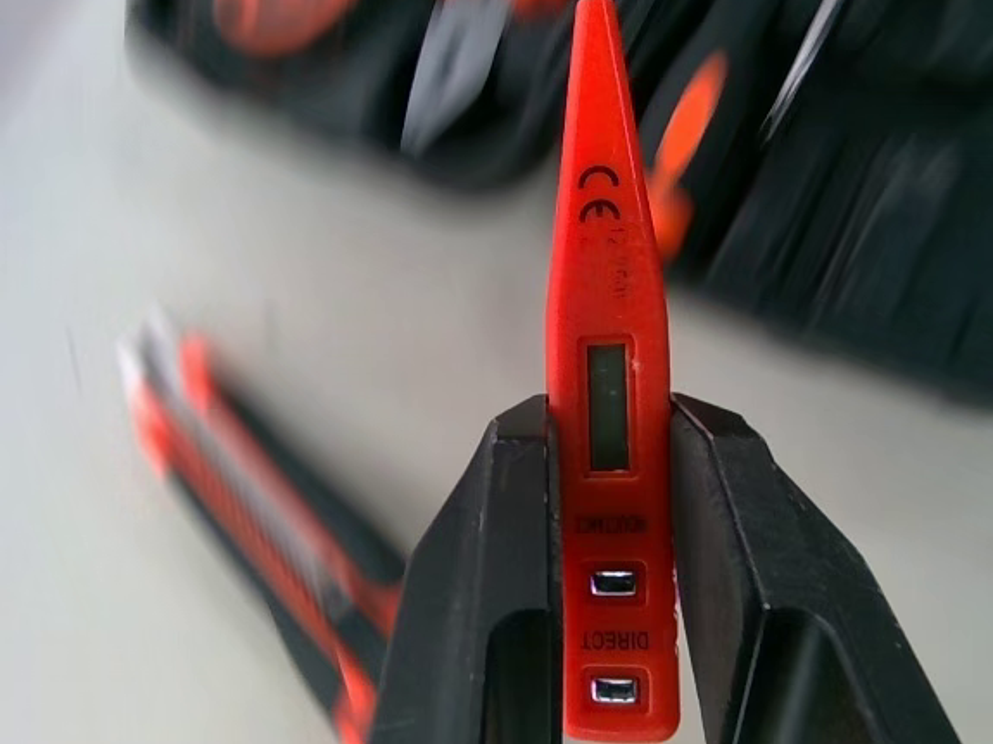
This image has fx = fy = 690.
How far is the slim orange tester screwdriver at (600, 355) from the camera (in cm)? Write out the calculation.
True size ≈ 1.6 cm
Opposite edges: (546, 358), (667, 352)
Size in the image = √((667 − 546)² + (358 − 352)²) = 121 px
Depth = focal length × true size ÷ size in the image = 690 × 1.6 ÷ 121 = 9.1 cm
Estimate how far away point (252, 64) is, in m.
0.198
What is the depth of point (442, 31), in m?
0.193
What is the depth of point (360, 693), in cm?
16.6
